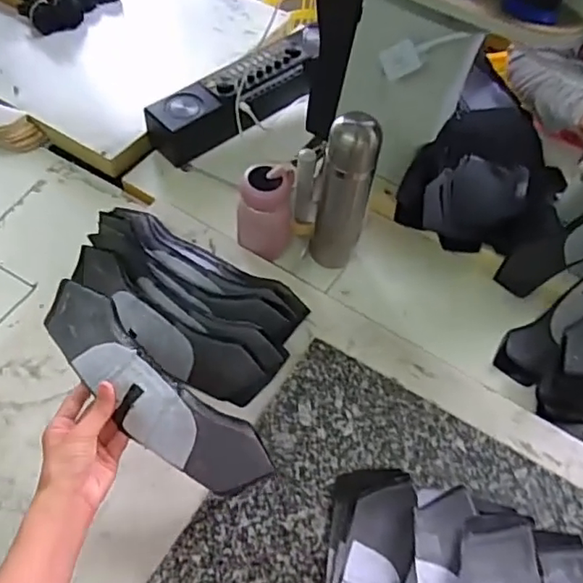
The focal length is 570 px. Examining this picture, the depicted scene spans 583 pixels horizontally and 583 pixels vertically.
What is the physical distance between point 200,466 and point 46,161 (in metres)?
0.643

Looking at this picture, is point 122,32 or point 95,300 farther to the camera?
point 122,32

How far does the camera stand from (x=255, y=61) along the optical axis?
3.250 feet

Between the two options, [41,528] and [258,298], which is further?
[258,298]

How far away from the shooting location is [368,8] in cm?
79.5

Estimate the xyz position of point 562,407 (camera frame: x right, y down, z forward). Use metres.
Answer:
(0.348, 0.150, 0.742)

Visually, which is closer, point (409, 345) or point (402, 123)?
point (409, 345)

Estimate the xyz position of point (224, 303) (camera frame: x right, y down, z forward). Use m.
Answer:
(-0.085, 0.016, 0.712)

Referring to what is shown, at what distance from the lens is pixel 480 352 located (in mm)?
787

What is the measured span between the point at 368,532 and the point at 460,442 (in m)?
0.169

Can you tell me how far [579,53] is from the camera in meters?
1.013

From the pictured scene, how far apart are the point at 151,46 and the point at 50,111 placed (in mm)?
279

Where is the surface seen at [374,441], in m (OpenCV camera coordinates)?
(0.098, 0.177, 0.672)

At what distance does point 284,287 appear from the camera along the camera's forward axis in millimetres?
793

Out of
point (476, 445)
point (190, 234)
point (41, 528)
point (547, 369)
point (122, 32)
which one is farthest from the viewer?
point (122, 32)

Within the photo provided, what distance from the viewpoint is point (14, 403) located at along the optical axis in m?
0.680

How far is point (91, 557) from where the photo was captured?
1.970ft

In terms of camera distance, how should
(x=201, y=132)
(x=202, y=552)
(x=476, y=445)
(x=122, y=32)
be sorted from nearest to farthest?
(x=202, y=552)
(x=476, y=445)
(x=201, y=132)
(x=122, y=32)

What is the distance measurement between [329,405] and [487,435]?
192mm

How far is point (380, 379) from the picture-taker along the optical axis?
0.715m

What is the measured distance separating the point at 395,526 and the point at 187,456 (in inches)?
8.89

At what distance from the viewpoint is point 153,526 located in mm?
626

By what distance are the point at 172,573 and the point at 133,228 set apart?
0.433 metres
